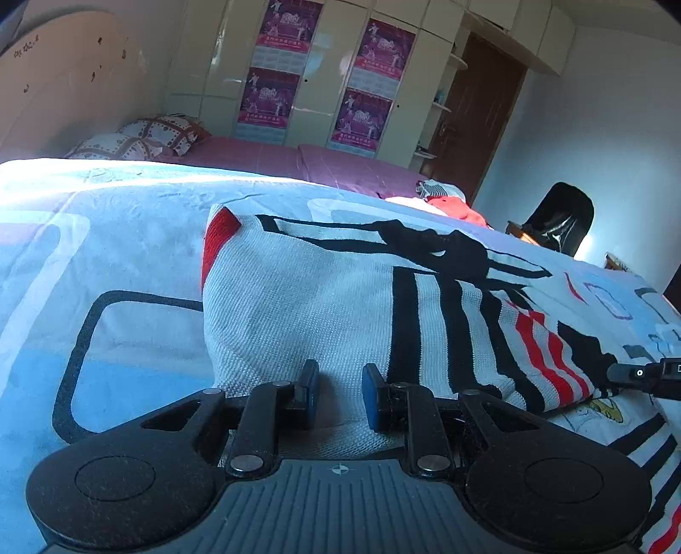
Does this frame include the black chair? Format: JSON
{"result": true}

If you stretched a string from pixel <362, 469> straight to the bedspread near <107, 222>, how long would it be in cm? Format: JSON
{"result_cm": 26}

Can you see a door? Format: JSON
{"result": true}

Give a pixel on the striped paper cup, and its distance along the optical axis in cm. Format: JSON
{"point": null, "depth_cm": null}

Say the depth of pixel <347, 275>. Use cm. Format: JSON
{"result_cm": 23}

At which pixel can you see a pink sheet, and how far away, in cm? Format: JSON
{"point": [298, 158], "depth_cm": 155}

